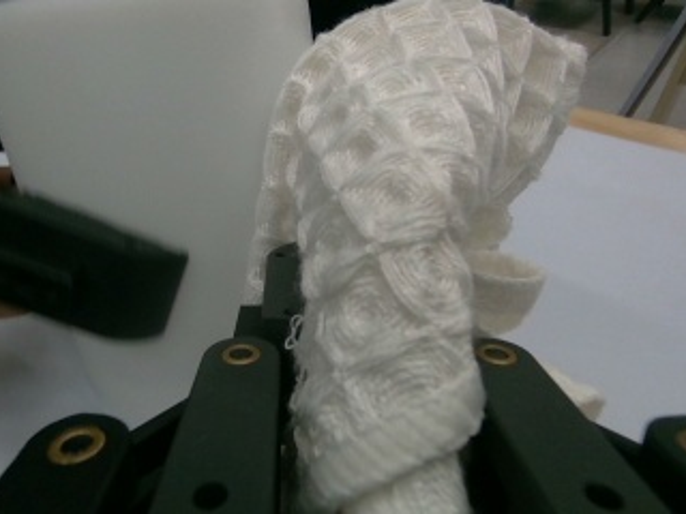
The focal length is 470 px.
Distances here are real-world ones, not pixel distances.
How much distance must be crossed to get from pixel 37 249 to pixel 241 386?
5.9cm

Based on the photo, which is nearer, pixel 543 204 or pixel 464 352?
pixel 464 352

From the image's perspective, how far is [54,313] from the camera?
9.8cm

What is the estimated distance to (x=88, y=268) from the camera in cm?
9.6

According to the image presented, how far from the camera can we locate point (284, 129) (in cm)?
9.1

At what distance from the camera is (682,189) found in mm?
318

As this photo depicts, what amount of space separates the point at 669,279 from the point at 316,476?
0.257 metres

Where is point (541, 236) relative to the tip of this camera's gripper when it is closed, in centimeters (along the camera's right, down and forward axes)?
(11.5, -1.8, 16.7)

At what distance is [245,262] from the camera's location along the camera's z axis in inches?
4.38

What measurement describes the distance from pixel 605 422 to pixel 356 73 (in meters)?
0.178

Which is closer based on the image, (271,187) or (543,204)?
(271,187)

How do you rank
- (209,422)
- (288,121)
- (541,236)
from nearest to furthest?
1. (209,422)
2. (288,121)
3. (541,236)

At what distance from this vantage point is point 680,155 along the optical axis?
351mm

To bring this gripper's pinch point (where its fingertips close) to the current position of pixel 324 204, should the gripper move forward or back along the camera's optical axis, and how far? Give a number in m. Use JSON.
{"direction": "back", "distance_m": 0.040}

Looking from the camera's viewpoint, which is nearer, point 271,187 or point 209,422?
point 209,422

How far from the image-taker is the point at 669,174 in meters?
0.331

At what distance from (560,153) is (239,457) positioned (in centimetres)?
35.7

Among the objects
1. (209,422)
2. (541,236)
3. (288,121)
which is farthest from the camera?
(541,236)

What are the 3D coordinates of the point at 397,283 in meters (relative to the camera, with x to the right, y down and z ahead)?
(0.007, 0.004, 0.063)

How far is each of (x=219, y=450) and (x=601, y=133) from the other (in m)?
0.404

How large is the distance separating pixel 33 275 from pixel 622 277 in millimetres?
264

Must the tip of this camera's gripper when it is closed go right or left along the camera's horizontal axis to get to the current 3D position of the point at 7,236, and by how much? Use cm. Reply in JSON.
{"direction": "left", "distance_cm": 6.9}

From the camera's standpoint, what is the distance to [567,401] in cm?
7.0

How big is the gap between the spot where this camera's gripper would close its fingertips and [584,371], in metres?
0.148

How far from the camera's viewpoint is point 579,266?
0.853 feet

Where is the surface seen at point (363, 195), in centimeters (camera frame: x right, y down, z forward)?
(0.3, -0.9, 6.8)

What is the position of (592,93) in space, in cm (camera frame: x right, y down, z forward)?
(108.4, -71.7, 212.2)
